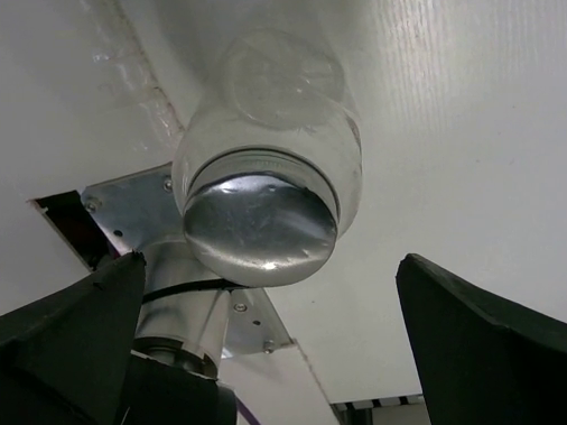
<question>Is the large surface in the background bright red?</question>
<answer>No, the surface is whitish.</answer>
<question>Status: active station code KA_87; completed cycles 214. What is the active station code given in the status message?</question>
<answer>The active station code is KA_87.</answer>
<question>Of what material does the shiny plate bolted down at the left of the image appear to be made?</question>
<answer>Grey metal</answer>
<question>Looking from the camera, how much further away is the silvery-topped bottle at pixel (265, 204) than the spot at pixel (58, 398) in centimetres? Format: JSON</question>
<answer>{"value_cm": 4.8}</answer>
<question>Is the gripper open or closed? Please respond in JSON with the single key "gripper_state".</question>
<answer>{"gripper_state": "open"}</answer>
